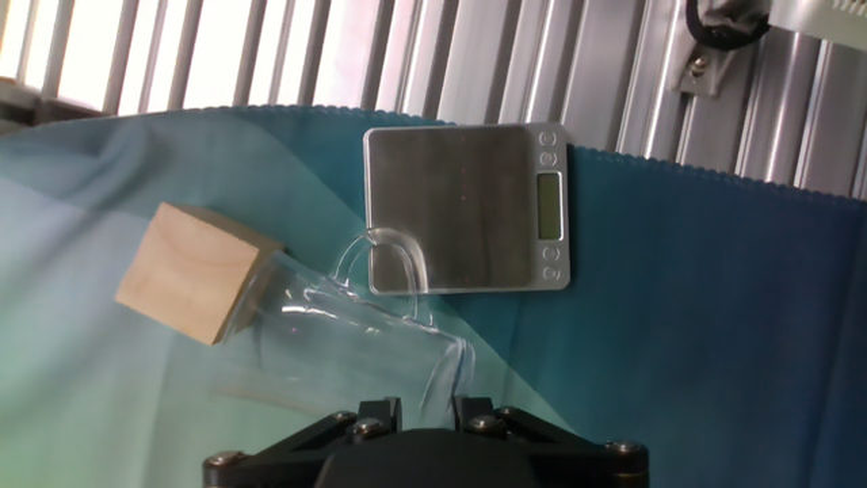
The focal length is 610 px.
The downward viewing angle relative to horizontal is 89 degrees.
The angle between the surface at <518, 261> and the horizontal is 2 degrees.
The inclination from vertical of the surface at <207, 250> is 89 degrees.
